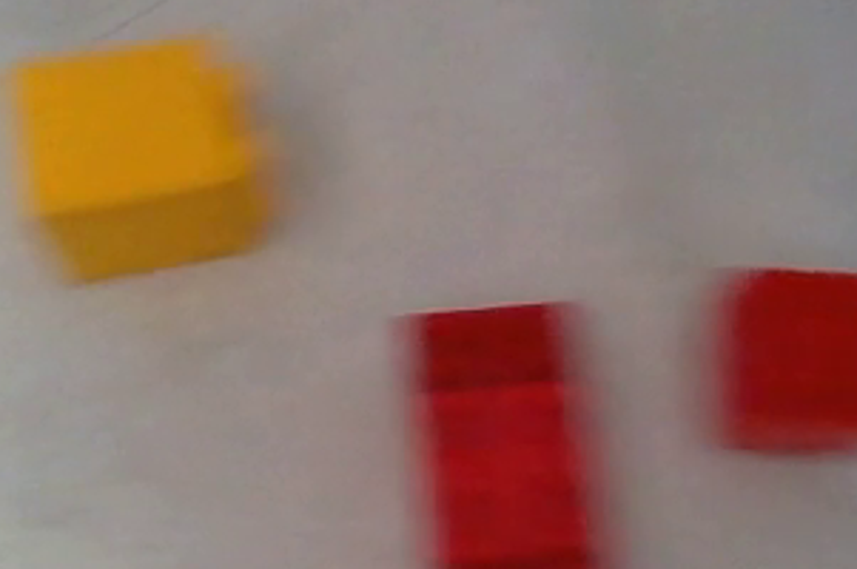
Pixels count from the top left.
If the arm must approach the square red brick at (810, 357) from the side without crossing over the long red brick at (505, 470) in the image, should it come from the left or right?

Right

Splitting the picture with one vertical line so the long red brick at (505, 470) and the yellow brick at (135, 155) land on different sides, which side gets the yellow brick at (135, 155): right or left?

Left

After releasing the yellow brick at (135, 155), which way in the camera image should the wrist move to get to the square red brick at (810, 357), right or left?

Right

